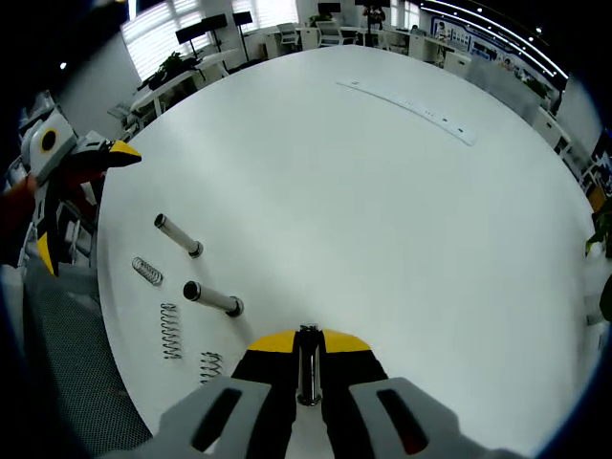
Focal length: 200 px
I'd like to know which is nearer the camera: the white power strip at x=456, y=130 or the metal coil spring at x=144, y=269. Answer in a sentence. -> Comparing the white power strip at x=456, y=130 and the metal coil spring at x=144, y=269, the smaller distance from the camera belongs to the metal coil spring.
